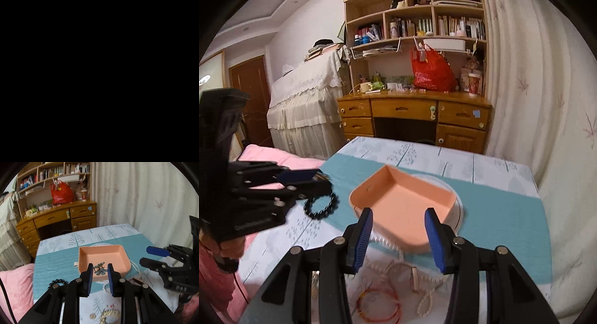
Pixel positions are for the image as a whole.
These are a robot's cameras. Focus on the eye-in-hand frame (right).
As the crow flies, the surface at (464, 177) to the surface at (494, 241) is 18.4 cm.
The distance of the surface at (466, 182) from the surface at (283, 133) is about 207.2 cm.
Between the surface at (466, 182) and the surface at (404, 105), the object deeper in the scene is the surface at (404, 105).
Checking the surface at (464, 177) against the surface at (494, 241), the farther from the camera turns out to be the surface at (464, 177).
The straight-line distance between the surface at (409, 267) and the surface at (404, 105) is 96.8 cm.
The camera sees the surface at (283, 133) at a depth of 150.8 cm.
